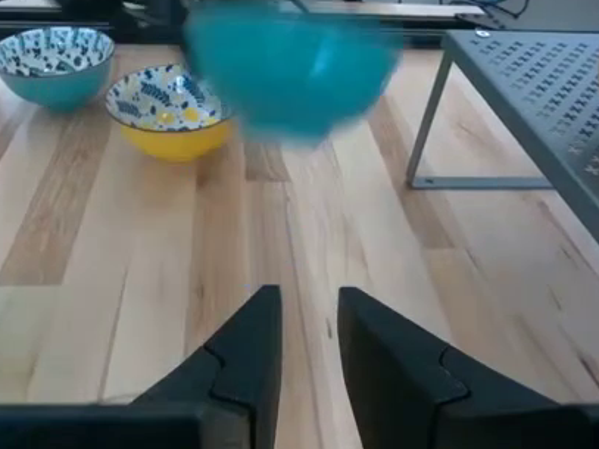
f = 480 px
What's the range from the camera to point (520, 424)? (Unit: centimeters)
4.4cm

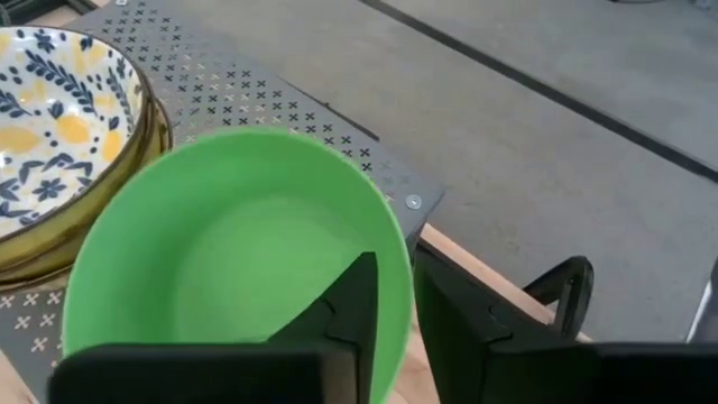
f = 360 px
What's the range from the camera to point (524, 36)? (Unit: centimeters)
176.3cm

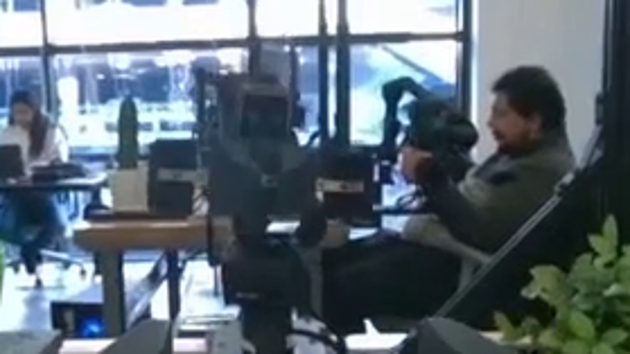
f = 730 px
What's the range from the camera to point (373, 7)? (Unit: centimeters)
394.0cm

